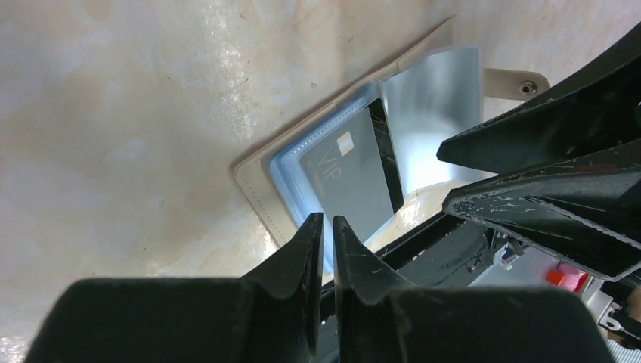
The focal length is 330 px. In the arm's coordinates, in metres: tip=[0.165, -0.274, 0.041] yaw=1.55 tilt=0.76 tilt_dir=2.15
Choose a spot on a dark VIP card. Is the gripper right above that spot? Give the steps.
Dark VIP card: at (341, 162)
Where the gripper would land: (298, 204)
Offset right in the picture ~ 0.025 m
Offset up in the picture ~ 0.018 m
Picture right, in the arm's axes = (cos(yaw), sin(yaw)) = (cos(1.55), sin(1.55)) = (0.021, 1.000)
Picture up, in the arm's axes = (-sin(yaw), cos(yaw)) = (-1.000, 0.021)
Move = offset right * picture right + offset up * picture up = 0.025 * (0.021, 1.000) + 0.018 * (-1.000, 0.021) = (-0.017, 0.025) m
New position = tip + move = (0.165, -0.274) + (-0.017, 0.025) = (0.148, -0.249) m
Length of the move = sqrt((-0.017)**2 + 0.025**2) = 0.030 m
Lined up (within 0.02 m)? 0.030 >= 0.02, so no
